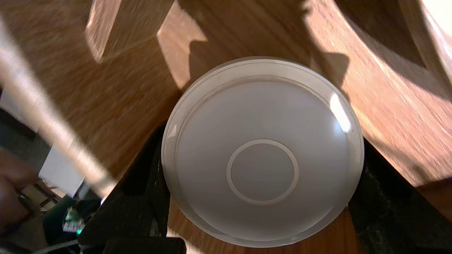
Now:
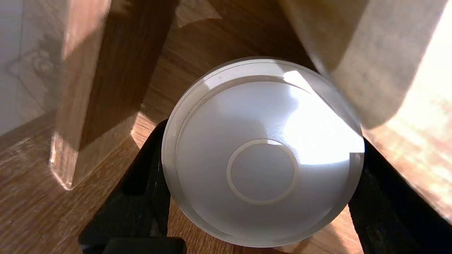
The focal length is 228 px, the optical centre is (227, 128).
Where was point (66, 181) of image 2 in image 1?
[98, 50]
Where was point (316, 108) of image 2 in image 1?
moved
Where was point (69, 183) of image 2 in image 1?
[100, 53]
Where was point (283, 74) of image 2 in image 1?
moved
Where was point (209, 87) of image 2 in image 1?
moved
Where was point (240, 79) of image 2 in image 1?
moved
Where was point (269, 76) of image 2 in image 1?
moved
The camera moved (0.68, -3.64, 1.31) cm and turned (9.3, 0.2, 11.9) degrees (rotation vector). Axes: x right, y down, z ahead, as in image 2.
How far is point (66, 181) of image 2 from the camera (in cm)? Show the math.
Same point in image 1: (98, 50)
Lens distortion: small
Corrected for the turn = (98, 50) rotated by (-9.3, -0.2, -11.9) degrees = (92, 116)
Parallax in y = 116 - 181 = -65 px
Pixels from centre = 116 - 128 = -12 px
Depth = (focal length * move down - pixels from centre * move ahead) / parallax = (228 * (-3.64) - (-12) * 1.31) / (-65) = (-829.92 - (-15.72)) / (-65) = -814.2 / (-65) = 12.5 cm
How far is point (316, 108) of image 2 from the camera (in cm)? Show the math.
Same point in image 1: it moved, so can't triangulate
Depth by eye ~ 7.2 cm
